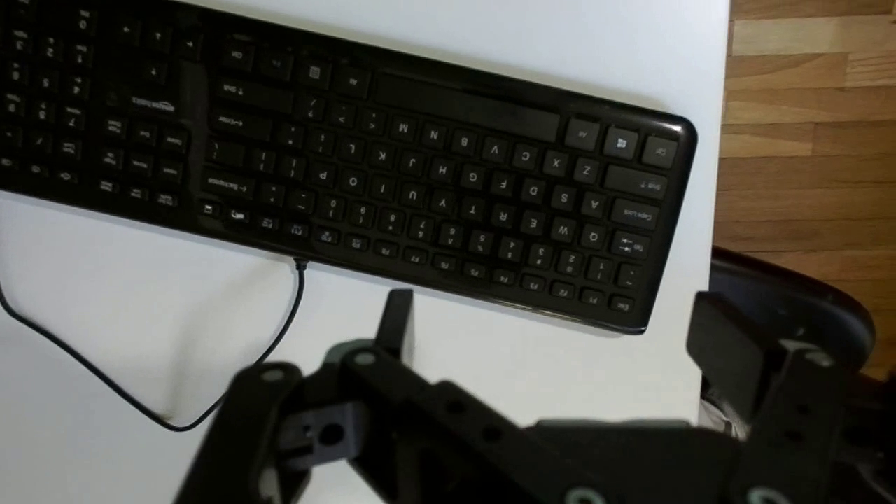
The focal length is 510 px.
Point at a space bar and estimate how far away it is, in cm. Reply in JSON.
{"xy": [402, 93], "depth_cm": 30.6}
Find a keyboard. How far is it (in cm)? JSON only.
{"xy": [462, 180], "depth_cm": 31.0}
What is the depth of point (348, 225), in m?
0.319
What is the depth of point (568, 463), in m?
0.076
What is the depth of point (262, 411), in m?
0.095
